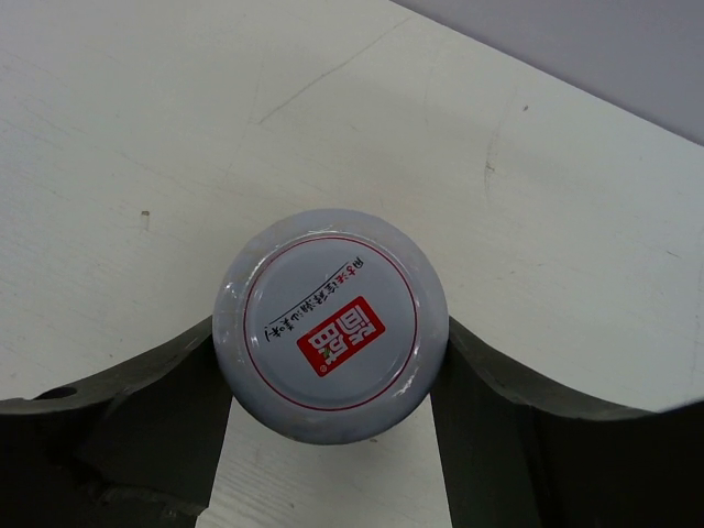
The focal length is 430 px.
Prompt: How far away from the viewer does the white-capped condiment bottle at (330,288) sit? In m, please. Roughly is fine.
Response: about 0.11 m

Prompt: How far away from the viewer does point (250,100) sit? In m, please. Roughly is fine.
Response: about 0.22 m

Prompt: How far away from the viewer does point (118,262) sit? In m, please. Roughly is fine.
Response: about 0.20 m

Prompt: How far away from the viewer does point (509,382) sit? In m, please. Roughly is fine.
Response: about 0.08 m

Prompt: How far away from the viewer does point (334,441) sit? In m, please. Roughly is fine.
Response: about 0.11 m

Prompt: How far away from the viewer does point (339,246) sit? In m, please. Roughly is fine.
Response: about 0.11 m

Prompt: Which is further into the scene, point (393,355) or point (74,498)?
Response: point (393,355)

